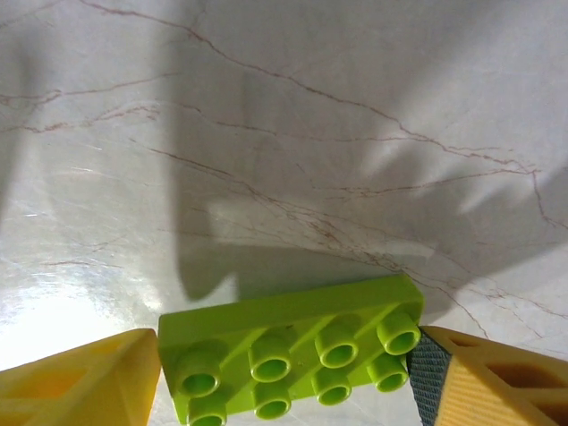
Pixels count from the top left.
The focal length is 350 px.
Query: Need depth of the green brick at x=292, y=352 from the camera. Report lengths in cm. Number only.
Result: 8.4
Query: Estimate depth: the point at x=347, y=73. Report lengths in cm. Number only.
Result: 6.6
Query: Please estimate how far the point at x=411, y=49 lies from the green brick at x=292, y=352. Report lengths in cm. Number only.
Result: 7.0
Query: Estimate the distance between the camera and the point at x=451, y=114. Report lengths in cm. Number only.
Result: 7.1
Query: Let me know the depth of the point at x=14, y=319. Report lengths in cm. Number only.
Result: 9.5
Query: How far is the point at x=347, y=73 away from the point at x=14, y=319? Report lengths in cm. Number only.
Result: 10.7
Query: What's the camera depth reading for the point at x=247, y=223? Report lengths in cm. Number only.
Result: 8.2
